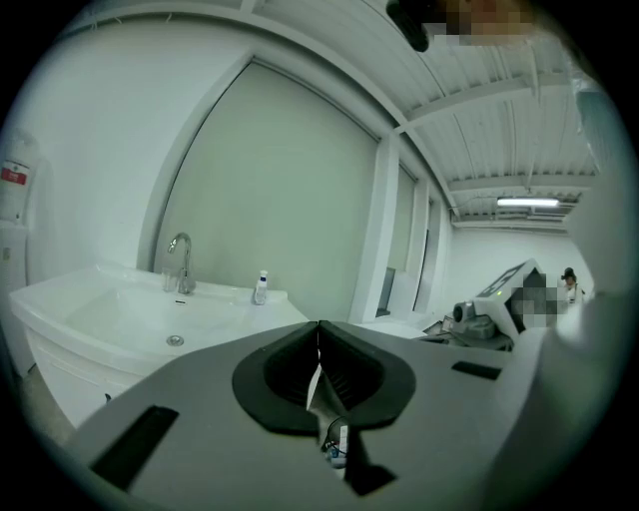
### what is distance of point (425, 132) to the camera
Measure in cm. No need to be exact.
136 centimetres

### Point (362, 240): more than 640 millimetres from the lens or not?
yep

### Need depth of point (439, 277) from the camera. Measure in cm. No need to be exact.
255 centimetres

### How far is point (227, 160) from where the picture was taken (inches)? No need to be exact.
28 inches

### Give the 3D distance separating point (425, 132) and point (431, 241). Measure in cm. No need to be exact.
184 centimetres

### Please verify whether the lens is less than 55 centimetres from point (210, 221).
nope

